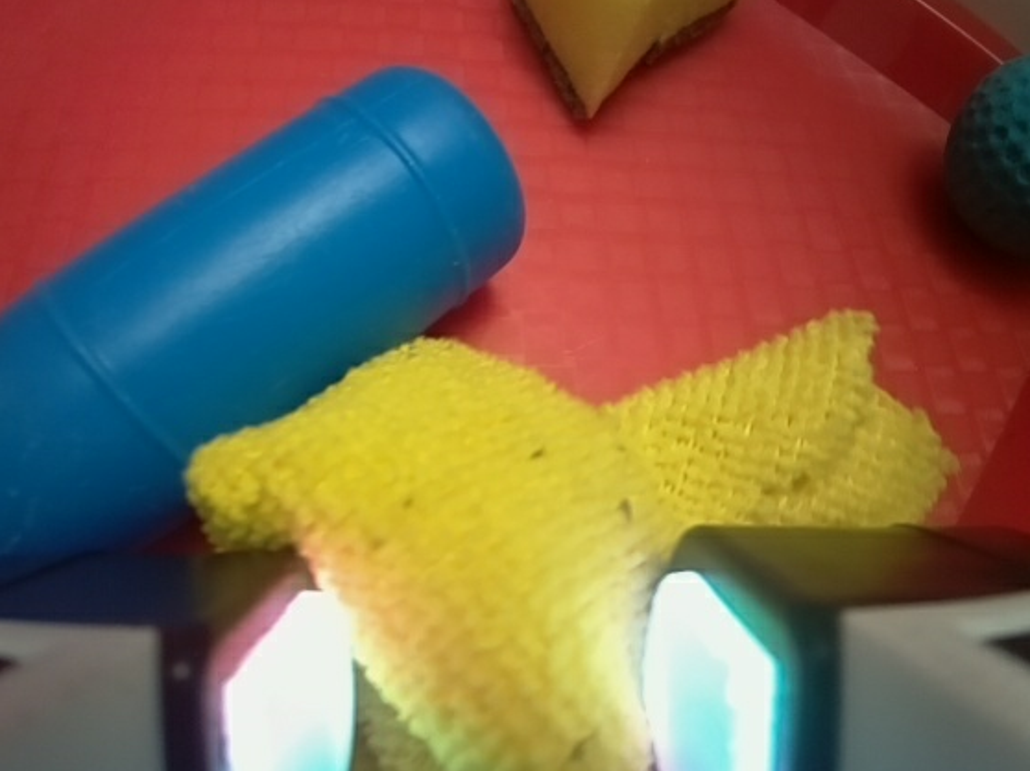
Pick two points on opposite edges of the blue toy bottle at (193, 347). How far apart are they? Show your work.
Real span ≈ 2.7 cm
Opposite edges: (110, 240), (253, 423)
Span in the image = √((253 − 110)² + (423 − 240)²) = 232 px
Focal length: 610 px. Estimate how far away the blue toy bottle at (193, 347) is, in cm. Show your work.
Depth = focal length × real span / span in the image = 610 × 2.7 / 232 = 7.1 cm
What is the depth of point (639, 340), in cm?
10.5
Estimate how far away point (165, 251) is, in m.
0.07
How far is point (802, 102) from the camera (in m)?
0.13
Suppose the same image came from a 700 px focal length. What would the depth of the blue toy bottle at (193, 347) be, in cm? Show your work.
Depth = focal length × real span / span in the image = 700 × 2.7 / 232 = 8.1 cm
